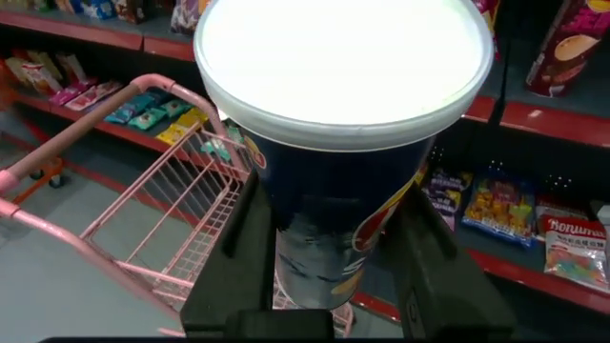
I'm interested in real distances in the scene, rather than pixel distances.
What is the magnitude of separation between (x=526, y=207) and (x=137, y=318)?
4.747 feet

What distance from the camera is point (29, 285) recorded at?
1412 mm

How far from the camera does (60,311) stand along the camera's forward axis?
1.317 m

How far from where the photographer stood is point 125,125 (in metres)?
1.226

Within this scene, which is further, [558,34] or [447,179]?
[447,179]

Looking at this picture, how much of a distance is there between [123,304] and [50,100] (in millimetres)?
988

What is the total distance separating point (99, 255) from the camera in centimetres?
53.9

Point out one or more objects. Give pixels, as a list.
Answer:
- dark blue can (343,58)

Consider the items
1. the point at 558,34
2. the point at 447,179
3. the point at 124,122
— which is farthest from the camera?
the point at 124,122

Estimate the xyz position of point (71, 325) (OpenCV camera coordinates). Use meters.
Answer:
(-0.981, 0.618, 1.272)

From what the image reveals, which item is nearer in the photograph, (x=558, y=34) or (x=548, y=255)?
(x=558, y=34)

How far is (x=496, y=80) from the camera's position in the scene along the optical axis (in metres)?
0.560

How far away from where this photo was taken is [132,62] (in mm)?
1402

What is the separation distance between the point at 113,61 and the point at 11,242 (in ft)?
3.558

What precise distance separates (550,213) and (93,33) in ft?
4.756

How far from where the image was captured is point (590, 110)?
479 millimetres

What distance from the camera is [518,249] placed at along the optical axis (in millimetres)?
769

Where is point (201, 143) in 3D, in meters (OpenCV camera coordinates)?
(-0.370, -0.120, 1.089)
